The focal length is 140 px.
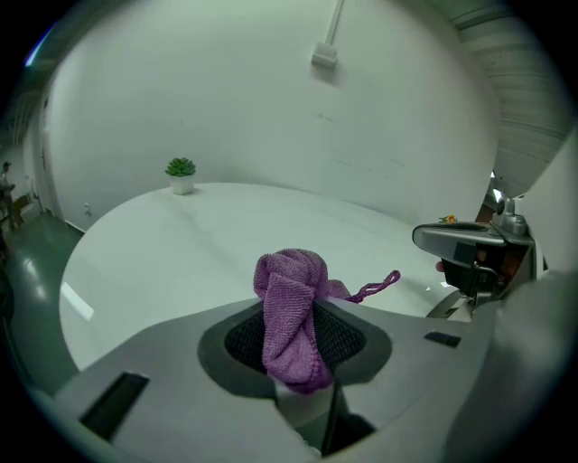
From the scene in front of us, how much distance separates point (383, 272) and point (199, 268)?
279 millimetres

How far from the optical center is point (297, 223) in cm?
29.2

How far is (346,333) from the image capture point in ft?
0.20

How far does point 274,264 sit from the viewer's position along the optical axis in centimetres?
9.0

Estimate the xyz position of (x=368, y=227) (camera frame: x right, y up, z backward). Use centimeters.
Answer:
(23.8, 0.8, -39.3)

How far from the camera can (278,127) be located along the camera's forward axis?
0.45 meters

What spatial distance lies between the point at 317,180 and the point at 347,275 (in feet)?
1.55

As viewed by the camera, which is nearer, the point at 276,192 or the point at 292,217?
the point at 292,217

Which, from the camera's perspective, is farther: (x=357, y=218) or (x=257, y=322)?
(x=357, y=218)

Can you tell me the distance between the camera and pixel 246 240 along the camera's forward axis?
7.89 inches

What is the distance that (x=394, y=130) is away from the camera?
458mm

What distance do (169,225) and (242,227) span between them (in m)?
0.12

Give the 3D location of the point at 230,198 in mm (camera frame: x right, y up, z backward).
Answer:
(-157, 82, -332)

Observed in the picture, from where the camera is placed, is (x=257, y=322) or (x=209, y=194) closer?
(x=257, y=322)

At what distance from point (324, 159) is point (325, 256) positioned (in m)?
0.47

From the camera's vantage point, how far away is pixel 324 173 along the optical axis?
1.813ft

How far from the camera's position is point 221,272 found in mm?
140

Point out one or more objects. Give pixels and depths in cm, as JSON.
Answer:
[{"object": "bunched purple terry cloth", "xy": [291, 312], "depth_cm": 7.7}]
